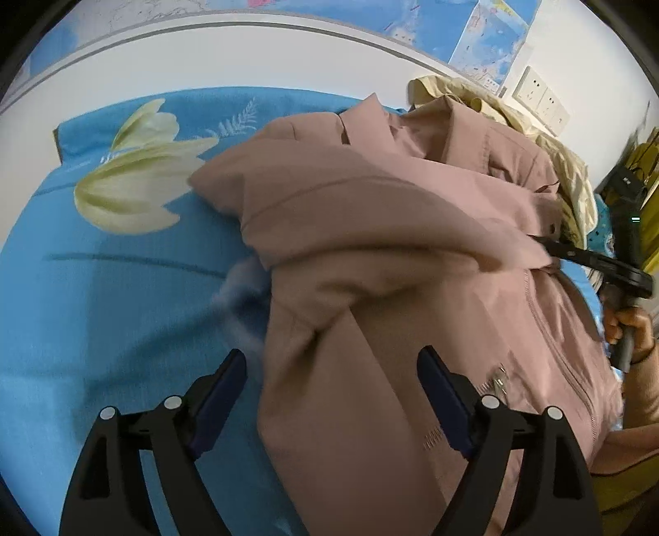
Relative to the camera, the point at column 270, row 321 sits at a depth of 0.112m.
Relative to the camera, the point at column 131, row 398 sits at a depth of 0.082m.
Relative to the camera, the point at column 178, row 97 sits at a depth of 0.204m.
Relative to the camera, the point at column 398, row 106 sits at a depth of 0.304m.
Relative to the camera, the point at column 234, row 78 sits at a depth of 0.219m.
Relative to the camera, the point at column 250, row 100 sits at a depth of 0.241m.
